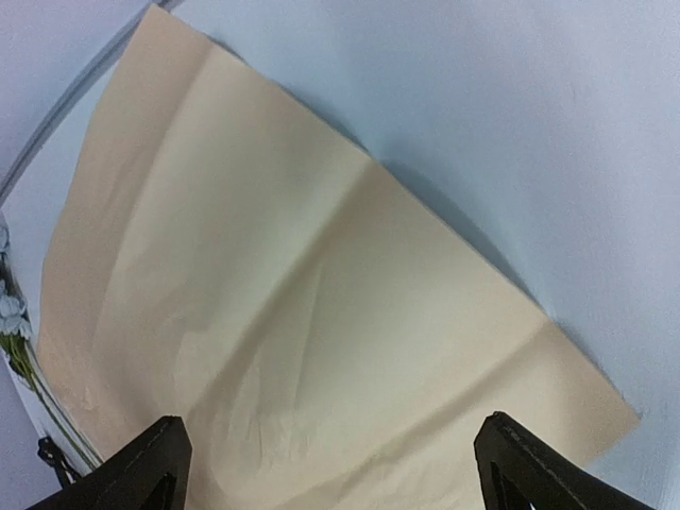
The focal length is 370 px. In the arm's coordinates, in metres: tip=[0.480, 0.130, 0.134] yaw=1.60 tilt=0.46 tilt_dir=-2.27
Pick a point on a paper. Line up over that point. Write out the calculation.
Paper: pixel (318, 318)
Going straight down, the gripper lands at: (413, 306)
Error right in the picture ≈ -0.062 m
Error up in the picture ≈ -0.014 m
Picture right, in the arm's axes = (cos(yaw), sin(yaw)) = (cos(1.60), sin(1.60)) = (-0.029, 1.000)
Picture up, in the arm's axes = (-sin(yaw), cos(yaw)) = (-1.000, -0.029)
Move = error right · picture right + error up · picture up = -0.062 · (-0.029, 1.000) + (-0.014) · (-1.000, -0.029) = (0.016, -0.062) m
New position = tip + move = (0.480, 0.130) + (0.016, -0.062) = (0.496, 0.068) m
Distance to move = √(0.016² + (-0.062)²) = 0.064 m
Lined up already (within 0.02 m)? 0.064 ≥ 0.02, so no
